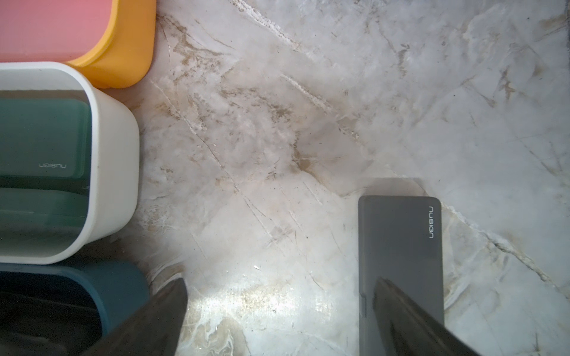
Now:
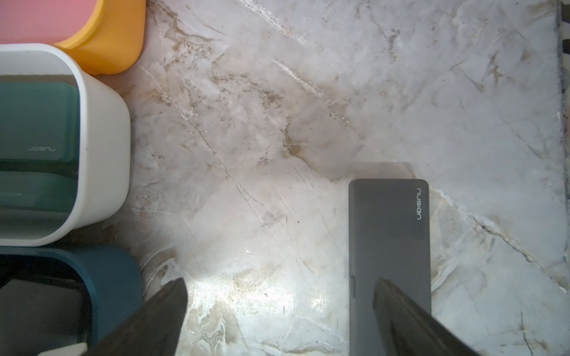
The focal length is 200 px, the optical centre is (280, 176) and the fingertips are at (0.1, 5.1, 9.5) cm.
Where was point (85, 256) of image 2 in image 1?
[93, 271]
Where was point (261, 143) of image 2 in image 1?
[270, 157]
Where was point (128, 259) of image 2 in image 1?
[136, 273]
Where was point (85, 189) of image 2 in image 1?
[96, 204]
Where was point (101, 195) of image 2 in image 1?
[111, 209]
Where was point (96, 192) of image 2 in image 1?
[107, 206]
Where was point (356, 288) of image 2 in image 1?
[367, 307]
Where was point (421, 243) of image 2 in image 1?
[433, 262]
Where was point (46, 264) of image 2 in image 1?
[55, 281]
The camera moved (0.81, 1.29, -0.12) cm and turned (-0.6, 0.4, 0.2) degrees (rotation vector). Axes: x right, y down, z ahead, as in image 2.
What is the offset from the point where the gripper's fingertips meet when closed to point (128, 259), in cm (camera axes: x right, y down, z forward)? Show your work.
Same point in image 1: (136, 273)
Lens distortion: small
Corrected for the turn = (136, 273) rotated by (0.6, -0.4, -0.2) degrees = (135, 271)
Shift in y = 271 - 259 = 12 px
Pixels from centre = 271 - 176 = 95 px
Depth = (focal length · move down - pixels from centre · move ahead) / shift = (200 · 1.29 - 95 · (-0.12)) / 12 = (258 - (-11.4)) / 12 = 269.4 / 12 = 22.4 cm
Right of the camera ≈ -17.0 cm
Down from the camera ≈ 8.7 cm
From the fingertips = (right, down, depth) - fingertips = (-17.0, 8.7, 22.4) - (0.1, 5.1, 9.5) = (-17.1, 3.6, 12.9) cm
Would the fingertips close on that exact spot? no
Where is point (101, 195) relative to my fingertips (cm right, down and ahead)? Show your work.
Same point in image 1: (111, 209)
Lens distortion: small, but non-square pixels can throw off triangulation
Depth ≈ 18.7 cm
Right of the camera = (x - centre x) · depth / focal length = (101 - 280) · 18.7 / 200 = -16.7 cm
Down from the camera = (y - centre y) · depth / focal length = (195 - 176) · 18.7 / 200 = 1.8 cm
From the fingertips = (right, down, depth) - fingertips = (-16.7, 1.8, 18.7) - (0.1, 5.1, 9.5) = (-16.8, -3.3, 9.2) cm
Would the fingertips close on that exact spot? no
